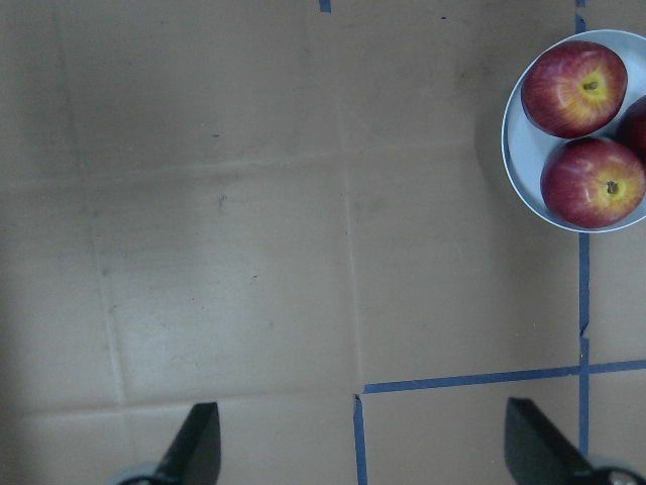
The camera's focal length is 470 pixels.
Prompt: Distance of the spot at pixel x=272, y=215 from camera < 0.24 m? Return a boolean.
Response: False

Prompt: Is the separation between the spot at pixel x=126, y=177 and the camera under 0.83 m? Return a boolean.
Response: True

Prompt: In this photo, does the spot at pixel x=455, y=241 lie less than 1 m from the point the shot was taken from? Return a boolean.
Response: True

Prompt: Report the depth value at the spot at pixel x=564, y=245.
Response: The estimated depth of the spot at pixel x=564, y=245 from the camera is 0.460 m.

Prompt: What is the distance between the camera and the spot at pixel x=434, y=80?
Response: The spot at pixel x=434, y=80 lies at roughly 0.438 m from the camera.

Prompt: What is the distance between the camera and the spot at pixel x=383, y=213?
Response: As far as I can tell, the spot at pixel x=383, y=213 is 0.455 m from the camera.

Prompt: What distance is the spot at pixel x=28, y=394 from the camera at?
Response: The camera is separated from the spot at pixel x=28, y=394 by 0.473 m.

